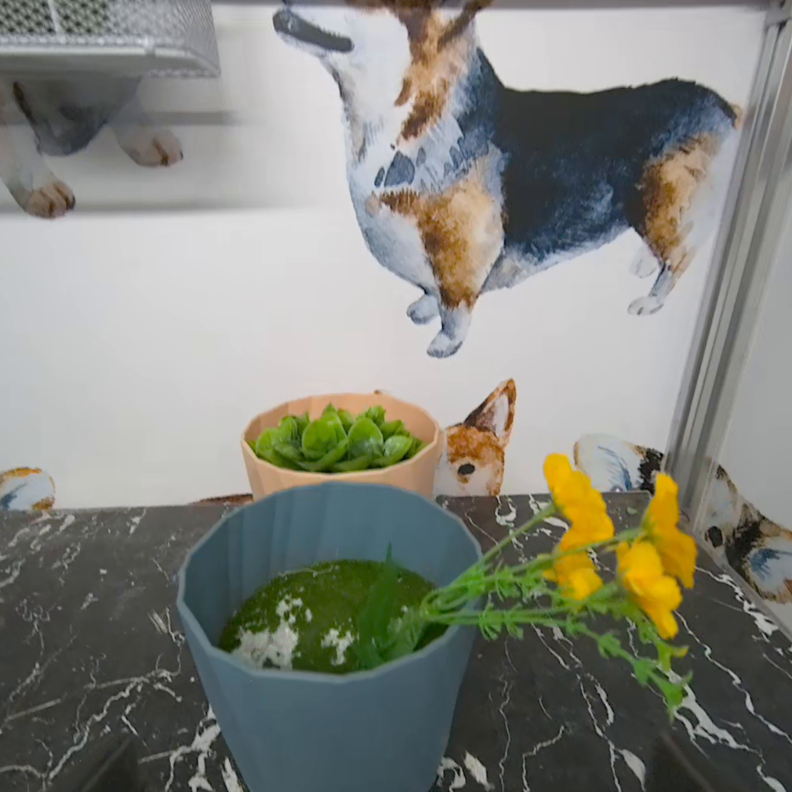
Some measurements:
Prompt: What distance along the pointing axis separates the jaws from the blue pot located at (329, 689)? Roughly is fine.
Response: 0.07 m

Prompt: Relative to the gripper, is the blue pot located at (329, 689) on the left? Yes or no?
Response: yes

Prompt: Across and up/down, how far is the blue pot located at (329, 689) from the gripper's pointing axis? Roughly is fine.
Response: left by 0.02 m / down by 0.06 m

